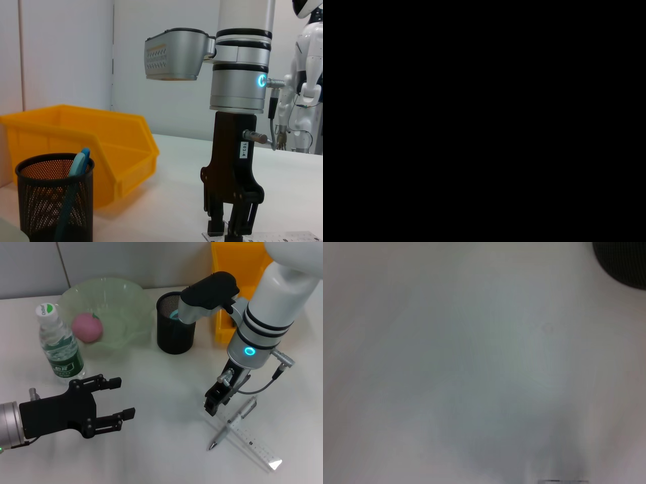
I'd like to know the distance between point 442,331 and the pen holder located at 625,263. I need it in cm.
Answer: ~13.1 cm.
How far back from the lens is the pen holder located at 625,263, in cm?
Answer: ~20.1 cm.
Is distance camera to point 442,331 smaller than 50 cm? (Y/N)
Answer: Y.
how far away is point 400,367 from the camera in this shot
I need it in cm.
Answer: ~22.1 cm.
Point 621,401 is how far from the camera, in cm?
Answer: ~20.2 cm.
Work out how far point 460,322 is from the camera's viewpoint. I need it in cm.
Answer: ~21.9 cm.
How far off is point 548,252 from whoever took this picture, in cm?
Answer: ~21.7 cm.
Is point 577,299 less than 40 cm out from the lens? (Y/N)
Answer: Y.
